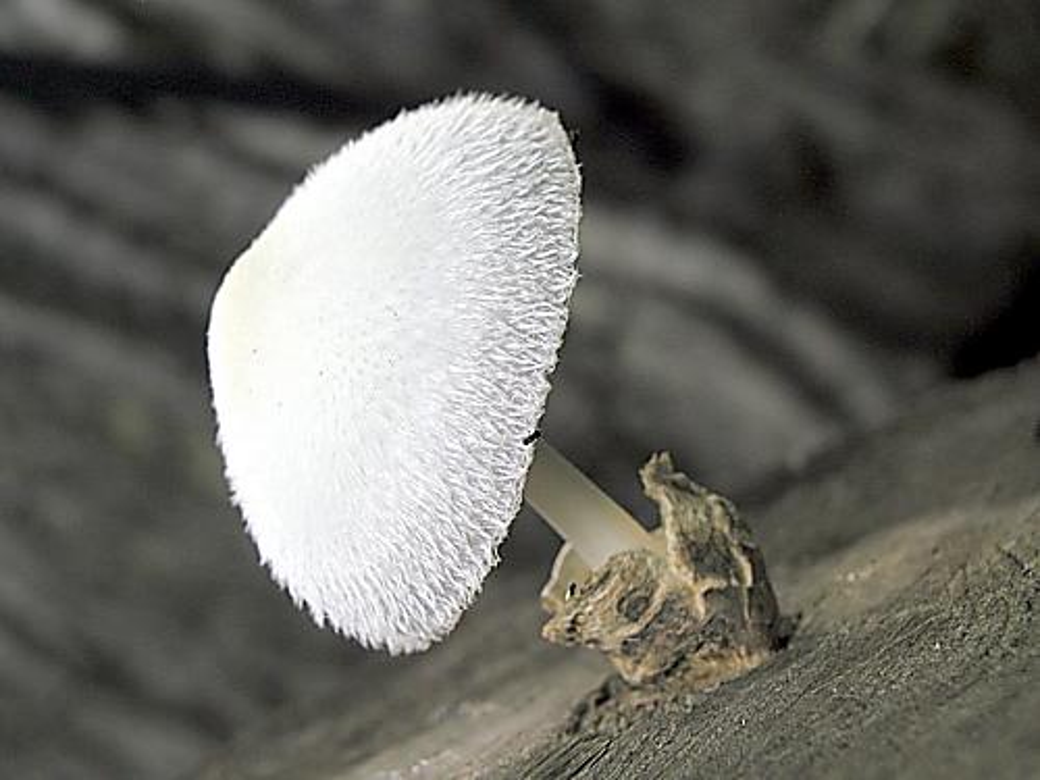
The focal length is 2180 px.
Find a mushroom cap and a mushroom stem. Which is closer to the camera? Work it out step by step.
Mushroom cap: pixel (400, 362), depth: about 30.0 cm
Mushroom stem: pixel (581, 510), depth: about 33.6 cm
Comparison: 30.0 < 33.6
Answer: mushroom cap
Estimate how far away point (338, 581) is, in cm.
31.5
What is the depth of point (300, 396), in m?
0.309
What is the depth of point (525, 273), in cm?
30.0
